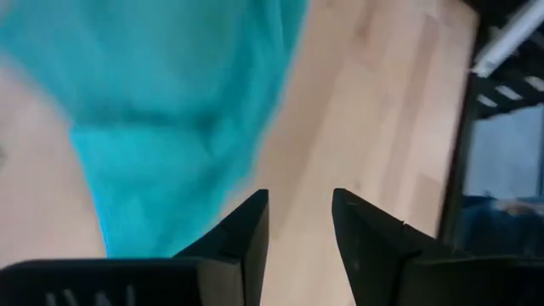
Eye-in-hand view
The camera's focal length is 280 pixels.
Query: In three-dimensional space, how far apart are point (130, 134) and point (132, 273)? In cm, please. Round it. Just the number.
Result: 22
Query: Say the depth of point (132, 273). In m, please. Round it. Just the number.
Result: 0.03
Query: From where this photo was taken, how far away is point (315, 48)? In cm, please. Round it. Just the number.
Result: 31
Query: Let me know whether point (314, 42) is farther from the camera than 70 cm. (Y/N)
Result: N
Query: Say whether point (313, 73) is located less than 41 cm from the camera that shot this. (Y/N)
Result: Y
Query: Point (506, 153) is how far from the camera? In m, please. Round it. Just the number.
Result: 1.64
